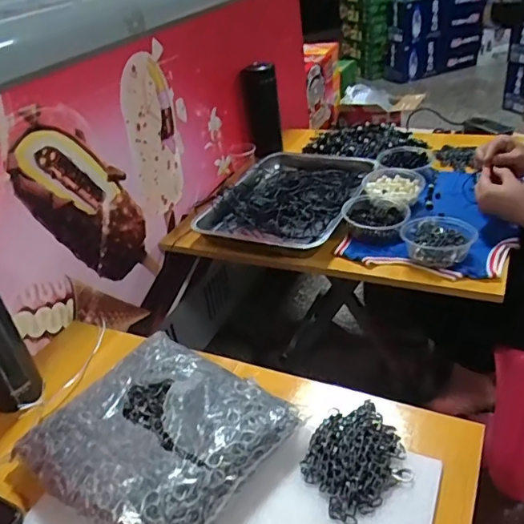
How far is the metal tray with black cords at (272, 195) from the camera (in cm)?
100.3
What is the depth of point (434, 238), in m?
0.785
